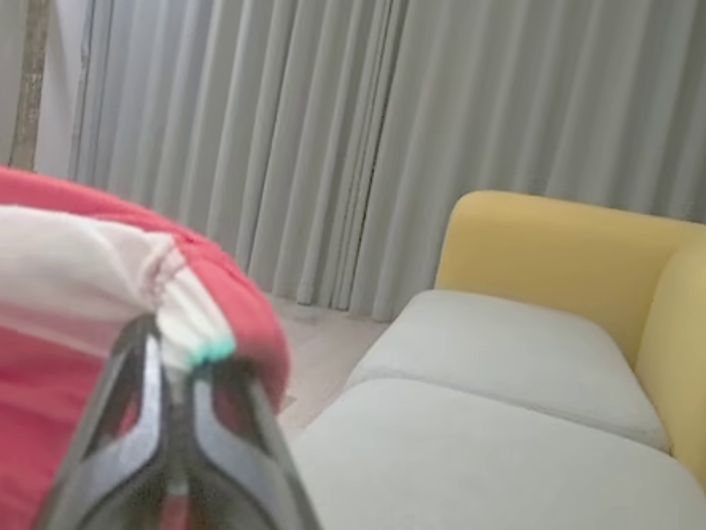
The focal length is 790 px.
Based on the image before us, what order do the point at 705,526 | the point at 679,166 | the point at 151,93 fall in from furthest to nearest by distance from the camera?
the point at 151,93 > the point at 679,166 > the point at 705,526

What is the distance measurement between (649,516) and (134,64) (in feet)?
10.984

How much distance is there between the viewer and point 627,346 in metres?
2.534

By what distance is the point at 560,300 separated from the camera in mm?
2618

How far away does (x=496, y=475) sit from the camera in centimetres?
103.3

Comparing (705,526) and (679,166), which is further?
(679,166)

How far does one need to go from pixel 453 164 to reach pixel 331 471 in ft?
8.816

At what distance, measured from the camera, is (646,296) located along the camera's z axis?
251.7 centimetres

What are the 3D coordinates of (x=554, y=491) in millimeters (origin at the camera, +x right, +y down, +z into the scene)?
(237, 276, 1027)

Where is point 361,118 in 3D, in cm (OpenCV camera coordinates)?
(2.7, -64.2, 355.8)

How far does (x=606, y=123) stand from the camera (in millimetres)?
3370

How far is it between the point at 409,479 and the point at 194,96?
10.038 feet

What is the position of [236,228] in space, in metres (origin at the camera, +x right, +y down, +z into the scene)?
(-0.553, -0.174, 3.714)

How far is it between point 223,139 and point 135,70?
0.585 meters

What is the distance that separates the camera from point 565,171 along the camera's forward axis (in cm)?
342.1

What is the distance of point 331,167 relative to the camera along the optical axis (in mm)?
3608

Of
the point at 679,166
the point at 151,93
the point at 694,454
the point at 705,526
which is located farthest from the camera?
the point at 151,93

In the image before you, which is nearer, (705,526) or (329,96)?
(705,526)

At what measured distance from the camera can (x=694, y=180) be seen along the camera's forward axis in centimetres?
333.9

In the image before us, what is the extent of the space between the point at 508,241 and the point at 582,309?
301mm

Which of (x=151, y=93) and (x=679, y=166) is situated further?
(x=151, y=93)

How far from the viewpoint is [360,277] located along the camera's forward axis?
3633 mm

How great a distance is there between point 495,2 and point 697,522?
8.929ft
